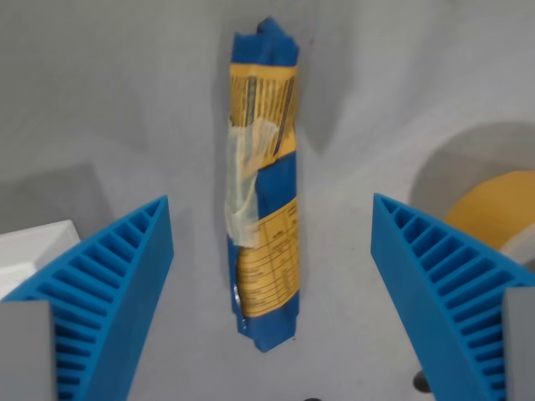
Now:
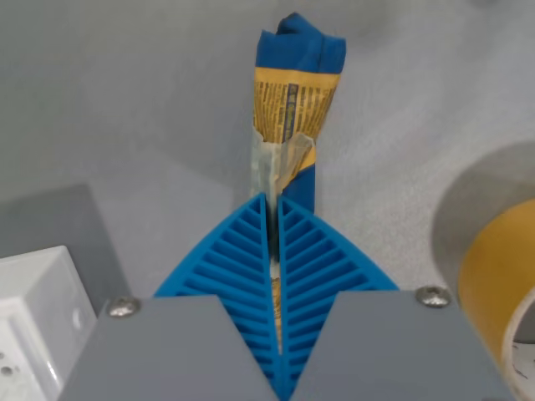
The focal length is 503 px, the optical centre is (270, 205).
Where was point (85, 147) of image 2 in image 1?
[88, 128]
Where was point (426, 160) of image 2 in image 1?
[401, 140]
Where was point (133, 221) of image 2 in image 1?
[132, 197]
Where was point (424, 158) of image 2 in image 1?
[399, 138]
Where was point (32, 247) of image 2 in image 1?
[40, 221]
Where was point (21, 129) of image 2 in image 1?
[29, 112]
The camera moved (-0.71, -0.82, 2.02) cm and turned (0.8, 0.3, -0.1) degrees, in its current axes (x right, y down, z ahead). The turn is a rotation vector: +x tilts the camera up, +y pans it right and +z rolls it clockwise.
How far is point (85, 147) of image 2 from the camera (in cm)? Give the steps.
In image 1: (88, 128)
Lens distortion: small
Without the rotation = (88, 128) rotated by (-0.8, -0.3, 0.1) degrees = (86, 135)
Parallax in y = 135 − 147 = -12 px
Pixels from centre = 135 − 205 = -70 px
Depth = (focal length × move down − pixels from centre × move ahead) / parallax = (503 × (-0.82) − (-70) × 2.02) / (-12) = (-412.46 − (-141.4)) / (-12) = -271.06 / (-12) = 22.6 cm
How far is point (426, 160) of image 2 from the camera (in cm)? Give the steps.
In image 1: (401, 140)
Lens distortion: small
Without the rotation = (401, 140) rotated by (-0.8, -0.3, 0.1) degrees = (398, 147)
Parallax in x = 398 − 426 = -28 px
Pixels from centre = 398 − 270 = 128 px
Depth = (focal length × move right − pixels from centre × move ahead) / parallax = (503 × (-0.71) − 128 × 2.02) / (-28) = (-357.13 − 258.56) / (-28) = -615.69 / (-28) = 22.0 cm
